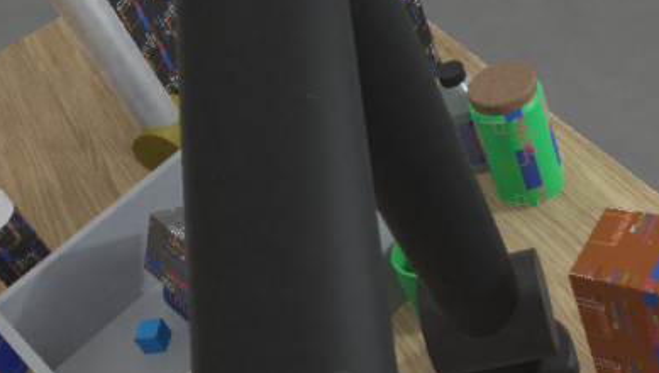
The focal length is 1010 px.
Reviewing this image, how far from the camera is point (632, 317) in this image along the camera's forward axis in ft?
2.33

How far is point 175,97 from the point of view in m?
1.22

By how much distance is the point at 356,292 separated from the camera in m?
0.34

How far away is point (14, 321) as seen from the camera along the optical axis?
3.604 ft

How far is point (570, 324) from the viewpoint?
948 mm

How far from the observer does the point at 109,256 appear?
1145 mm

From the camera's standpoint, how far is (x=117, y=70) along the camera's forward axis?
3.713ft
